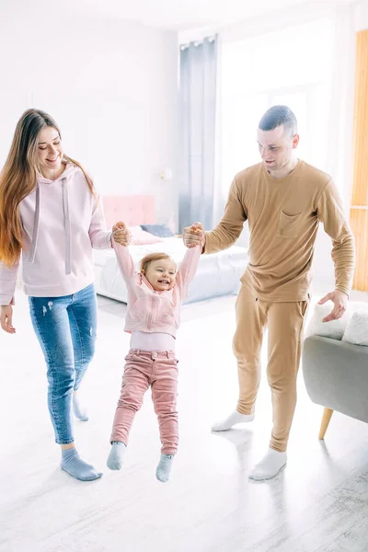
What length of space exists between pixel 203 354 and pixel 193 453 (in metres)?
1.40

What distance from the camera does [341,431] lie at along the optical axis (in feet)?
8.77

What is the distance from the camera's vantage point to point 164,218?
7.43m

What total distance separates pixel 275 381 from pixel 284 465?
41cm

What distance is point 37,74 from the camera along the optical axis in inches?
230

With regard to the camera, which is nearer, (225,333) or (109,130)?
(225,333)

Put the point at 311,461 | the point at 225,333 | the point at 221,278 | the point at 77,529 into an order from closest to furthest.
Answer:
the point at 77,529 < the point at 311,461 < the point at 225,333 < the point at 221,278

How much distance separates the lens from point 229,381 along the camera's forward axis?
3340mm

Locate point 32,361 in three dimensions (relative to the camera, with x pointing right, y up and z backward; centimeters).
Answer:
(-105, -59, -365)

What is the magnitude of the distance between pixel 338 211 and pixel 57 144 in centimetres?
112

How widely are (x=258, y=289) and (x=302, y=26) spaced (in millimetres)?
4871

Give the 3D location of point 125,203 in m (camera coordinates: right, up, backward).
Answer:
(-0.74, 0.92, -6.73)

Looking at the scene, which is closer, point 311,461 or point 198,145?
point 311,461

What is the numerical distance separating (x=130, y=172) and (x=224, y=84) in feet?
5.91

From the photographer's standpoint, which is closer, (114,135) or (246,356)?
(246,356)

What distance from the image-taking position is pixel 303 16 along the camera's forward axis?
5871 mm

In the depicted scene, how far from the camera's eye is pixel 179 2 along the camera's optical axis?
5613mm

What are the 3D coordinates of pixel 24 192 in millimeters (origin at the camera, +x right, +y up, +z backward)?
(-586, 306, -1941)

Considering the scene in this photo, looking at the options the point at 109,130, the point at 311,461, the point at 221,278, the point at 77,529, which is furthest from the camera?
the point at 109,130

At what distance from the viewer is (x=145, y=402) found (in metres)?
2.99

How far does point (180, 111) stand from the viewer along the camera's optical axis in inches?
290

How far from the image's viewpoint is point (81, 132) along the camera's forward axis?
627cm

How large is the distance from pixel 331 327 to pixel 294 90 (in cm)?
468
